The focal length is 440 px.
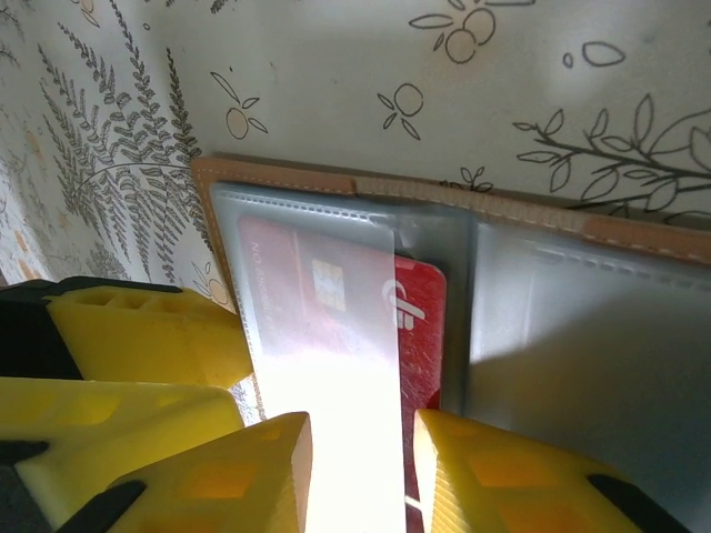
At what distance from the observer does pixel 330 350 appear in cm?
10.6

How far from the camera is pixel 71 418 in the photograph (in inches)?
3.34

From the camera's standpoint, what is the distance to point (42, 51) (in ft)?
0.554

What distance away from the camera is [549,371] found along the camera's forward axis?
0.240ft

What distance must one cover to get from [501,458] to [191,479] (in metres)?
0.049

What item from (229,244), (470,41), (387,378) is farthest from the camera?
(229,244)

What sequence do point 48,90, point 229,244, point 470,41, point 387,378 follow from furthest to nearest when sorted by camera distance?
point 48,90 → point 229,244 → point 387,378 → point 470,41

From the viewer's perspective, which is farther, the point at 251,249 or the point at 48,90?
the point at 48,90

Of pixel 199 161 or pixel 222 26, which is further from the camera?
pixel 199 161

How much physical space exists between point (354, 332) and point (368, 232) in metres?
0.025

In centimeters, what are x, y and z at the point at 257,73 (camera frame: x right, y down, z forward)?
(-2.3, -4.4, 9.8)

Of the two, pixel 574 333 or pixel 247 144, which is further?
pixel 247 144

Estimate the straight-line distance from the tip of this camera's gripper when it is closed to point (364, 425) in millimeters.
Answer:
18

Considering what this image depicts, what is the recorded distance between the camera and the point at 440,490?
7.0cm

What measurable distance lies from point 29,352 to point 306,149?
0.109 m

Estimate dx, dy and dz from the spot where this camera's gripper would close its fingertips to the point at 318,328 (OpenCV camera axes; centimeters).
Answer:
(-1.1, -2.0, 1.3)

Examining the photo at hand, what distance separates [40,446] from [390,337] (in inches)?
2.64

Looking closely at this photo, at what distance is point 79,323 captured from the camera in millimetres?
129

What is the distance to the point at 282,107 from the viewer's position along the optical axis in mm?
97

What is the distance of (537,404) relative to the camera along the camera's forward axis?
77 millimetres

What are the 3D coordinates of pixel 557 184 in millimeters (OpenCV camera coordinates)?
(30, -12, 66)

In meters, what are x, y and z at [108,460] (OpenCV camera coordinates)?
(-0.046, 0.036, 0.079)

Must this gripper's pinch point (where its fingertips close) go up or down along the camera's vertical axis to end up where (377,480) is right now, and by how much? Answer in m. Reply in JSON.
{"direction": "down", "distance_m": 0.023}

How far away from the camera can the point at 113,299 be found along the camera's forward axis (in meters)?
0.137

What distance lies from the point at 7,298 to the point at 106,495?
0.098m

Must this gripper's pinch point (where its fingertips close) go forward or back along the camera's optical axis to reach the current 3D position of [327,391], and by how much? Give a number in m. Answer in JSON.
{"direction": "forward", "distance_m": 0.022}

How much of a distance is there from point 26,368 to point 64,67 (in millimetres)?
111
